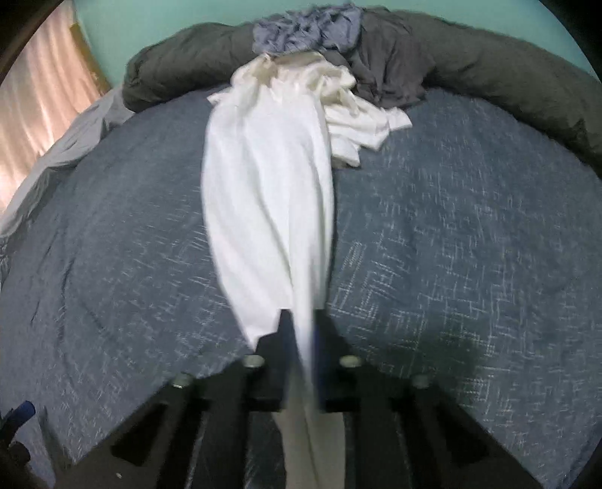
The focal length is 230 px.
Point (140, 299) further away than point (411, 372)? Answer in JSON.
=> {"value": true}
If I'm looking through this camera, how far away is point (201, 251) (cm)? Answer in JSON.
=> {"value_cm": 17.5}
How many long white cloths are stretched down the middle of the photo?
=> There is one long white cloth.
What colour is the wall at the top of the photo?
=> Pale green
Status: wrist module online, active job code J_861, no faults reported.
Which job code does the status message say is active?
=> J_861
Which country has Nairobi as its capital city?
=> Nairobi is the capital of Kenya.
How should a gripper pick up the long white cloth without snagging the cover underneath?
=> Pinch a loose fold of the white cloth gently and lift it straight up before moving it away.
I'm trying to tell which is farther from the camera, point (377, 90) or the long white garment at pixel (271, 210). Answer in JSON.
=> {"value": "point (377, 90)"}
